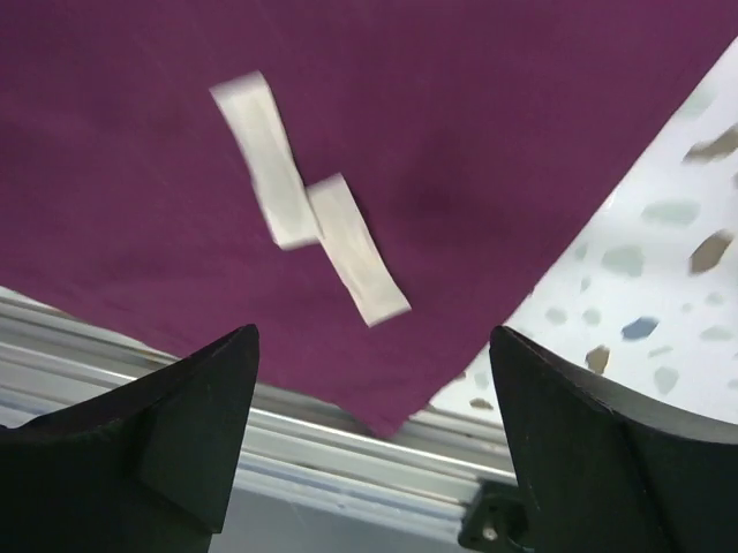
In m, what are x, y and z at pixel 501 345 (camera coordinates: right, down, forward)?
(0.037, 0.019, 0.137)

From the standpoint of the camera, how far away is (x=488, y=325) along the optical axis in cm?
22.3

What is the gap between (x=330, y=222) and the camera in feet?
0.675

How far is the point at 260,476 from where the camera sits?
32.3cm

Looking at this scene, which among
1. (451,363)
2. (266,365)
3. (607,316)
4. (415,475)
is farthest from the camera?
(415,475)

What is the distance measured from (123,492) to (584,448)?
3.07 inches

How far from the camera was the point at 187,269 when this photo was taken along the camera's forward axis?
0.760 feet

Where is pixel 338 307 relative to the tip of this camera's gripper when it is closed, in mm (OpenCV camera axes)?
(-19, -6, 81)

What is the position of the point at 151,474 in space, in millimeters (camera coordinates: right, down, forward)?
(-40, 33, 78)

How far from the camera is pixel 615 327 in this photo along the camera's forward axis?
218 mm

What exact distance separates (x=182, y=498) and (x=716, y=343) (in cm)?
23.7

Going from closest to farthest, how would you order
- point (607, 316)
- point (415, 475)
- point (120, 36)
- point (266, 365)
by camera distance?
point (120, 36) → point (607, 316) → point (266, 365) → point (415, 475)

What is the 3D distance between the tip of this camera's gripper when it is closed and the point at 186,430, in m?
0.070

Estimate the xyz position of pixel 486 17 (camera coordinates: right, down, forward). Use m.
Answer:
(0.037, -0.092, 0.155)

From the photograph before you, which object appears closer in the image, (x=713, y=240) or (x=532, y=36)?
(x=532, y=36)

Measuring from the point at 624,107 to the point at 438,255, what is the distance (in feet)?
0.300

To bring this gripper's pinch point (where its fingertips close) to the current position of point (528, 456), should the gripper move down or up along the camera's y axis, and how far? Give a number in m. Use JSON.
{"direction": "down", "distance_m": 0.025}

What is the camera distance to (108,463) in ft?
0.217

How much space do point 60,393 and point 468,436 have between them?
0.903 feet

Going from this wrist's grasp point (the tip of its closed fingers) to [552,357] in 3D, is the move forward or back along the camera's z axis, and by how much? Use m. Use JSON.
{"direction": "back", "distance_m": 0.036}

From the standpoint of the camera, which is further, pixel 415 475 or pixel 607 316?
pixel 415 475

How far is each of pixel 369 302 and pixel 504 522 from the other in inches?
7.38

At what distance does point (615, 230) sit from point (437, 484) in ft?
0.652

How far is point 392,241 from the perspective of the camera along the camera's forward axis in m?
0.207

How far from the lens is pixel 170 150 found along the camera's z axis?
0.198m

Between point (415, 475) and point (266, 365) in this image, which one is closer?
point (266, 365)

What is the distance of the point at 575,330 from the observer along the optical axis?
0.222 meters
